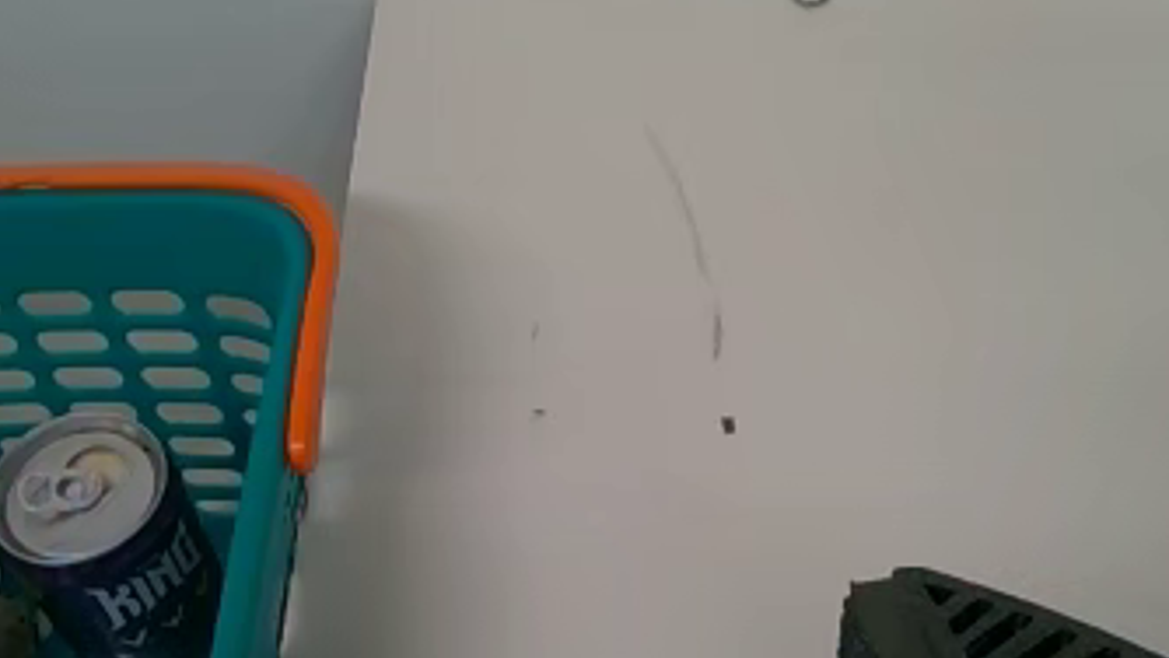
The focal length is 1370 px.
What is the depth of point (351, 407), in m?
0.431
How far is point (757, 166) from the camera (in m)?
0.477
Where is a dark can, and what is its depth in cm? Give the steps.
Position in the image: (89, 512)
Edges: (61, 629), (202, 526)
Apparent size = sqrt((202 - 61)**2 + (629 - 526)**2) = 175 px
Actual size ~ 5.2 cm
Depth = focal length * actual size / apparent size = 1370 * 5.2 / 175 = 40.7 cm
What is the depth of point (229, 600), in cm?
32.0
